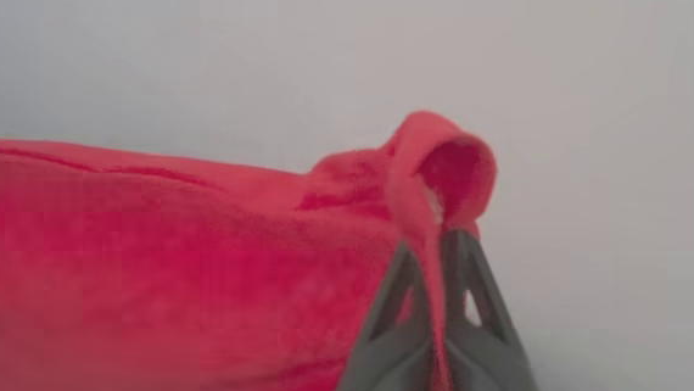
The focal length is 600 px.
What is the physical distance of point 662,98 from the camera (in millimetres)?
349

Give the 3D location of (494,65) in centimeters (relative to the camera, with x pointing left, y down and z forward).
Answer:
(-10.2, -8.9, 40.1)

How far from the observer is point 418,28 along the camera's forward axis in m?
0.414

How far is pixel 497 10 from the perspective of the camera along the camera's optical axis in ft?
1.216

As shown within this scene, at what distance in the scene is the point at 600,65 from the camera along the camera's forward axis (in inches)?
14.05

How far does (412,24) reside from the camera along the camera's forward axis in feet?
1.363

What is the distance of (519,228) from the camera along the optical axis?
0.480m

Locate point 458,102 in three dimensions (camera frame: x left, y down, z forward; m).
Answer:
(-0.083, -0.068, 0.437)

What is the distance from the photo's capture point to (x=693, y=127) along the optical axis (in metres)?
0.352

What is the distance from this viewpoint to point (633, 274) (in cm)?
43.7

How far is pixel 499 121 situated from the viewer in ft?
1.411

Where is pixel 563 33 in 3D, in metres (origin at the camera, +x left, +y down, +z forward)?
(-0.135, -0.101, 0.356)
